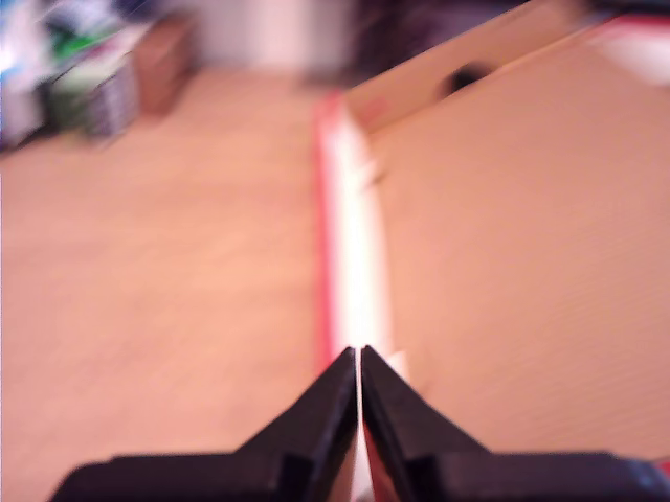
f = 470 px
distance from camera to the point at (446, 154): 13.4 inches.
line length the point at (446, 154) to the point at (153, 373): 9.4 inches.
shallower of the point at (150, 181) and the point at (153, 373): The point at (153, 373).
